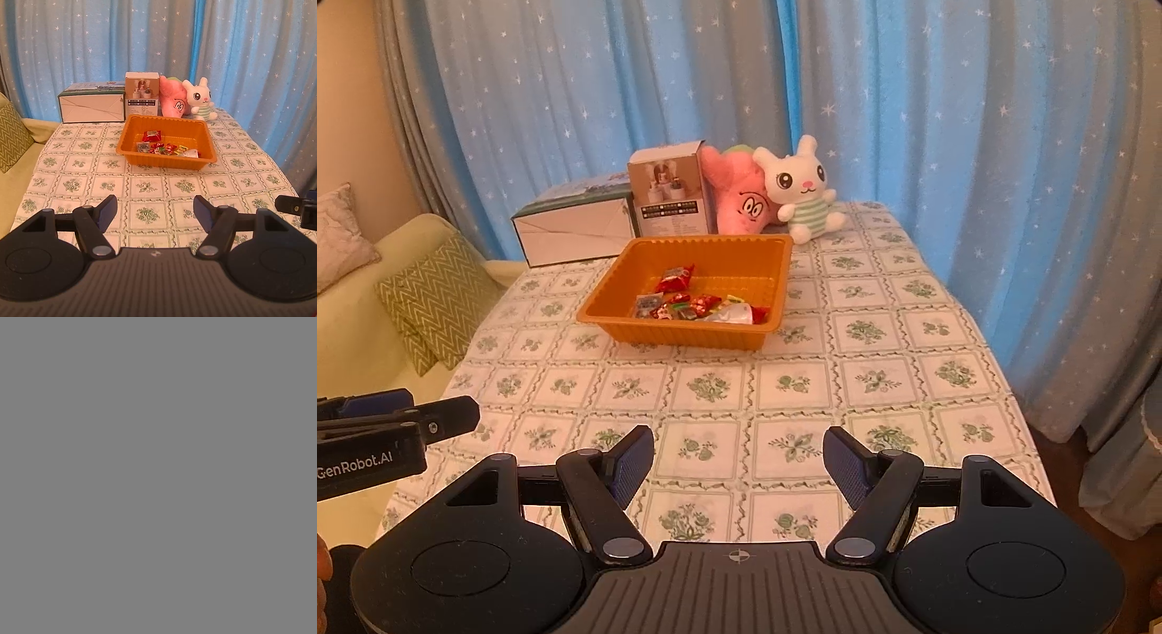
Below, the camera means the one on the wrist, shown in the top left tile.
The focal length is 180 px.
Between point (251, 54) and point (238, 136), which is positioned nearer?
point (238, 136)

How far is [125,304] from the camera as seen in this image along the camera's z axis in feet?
0.122

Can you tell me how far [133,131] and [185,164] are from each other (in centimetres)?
22.7

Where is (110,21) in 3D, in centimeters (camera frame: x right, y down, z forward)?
(-25.8, -74.1, 75.1)

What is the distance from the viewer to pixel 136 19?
72.0cm

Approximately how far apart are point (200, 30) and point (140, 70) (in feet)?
1.274

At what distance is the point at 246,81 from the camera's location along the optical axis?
85.6 cm

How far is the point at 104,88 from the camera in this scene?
0.683m

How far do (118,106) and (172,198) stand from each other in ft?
1.403

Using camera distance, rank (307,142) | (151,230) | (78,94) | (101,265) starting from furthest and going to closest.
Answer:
(307,142) → (78,94) → (151,230) → (101,265)

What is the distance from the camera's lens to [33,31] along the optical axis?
0.766 meters

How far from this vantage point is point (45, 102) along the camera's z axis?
1101mm

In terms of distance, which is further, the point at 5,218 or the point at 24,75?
the point at 24,75

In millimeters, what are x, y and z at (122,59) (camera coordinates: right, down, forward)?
(-204, -557, 902)

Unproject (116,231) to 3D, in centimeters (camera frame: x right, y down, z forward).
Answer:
(-8.8, 15.6, 36.1)

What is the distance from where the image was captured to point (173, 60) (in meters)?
0.790

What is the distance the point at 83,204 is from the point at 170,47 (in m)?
0.788

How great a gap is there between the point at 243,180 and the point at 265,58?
73.2 centimetres

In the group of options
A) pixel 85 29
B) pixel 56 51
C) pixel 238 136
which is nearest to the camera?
pixel 238 136

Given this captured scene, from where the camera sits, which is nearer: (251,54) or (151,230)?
(151,230)

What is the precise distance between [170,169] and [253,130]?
782 millimetres

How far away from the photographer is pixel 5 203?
699 millimetres

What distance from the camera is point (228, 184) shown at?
489 millimetres
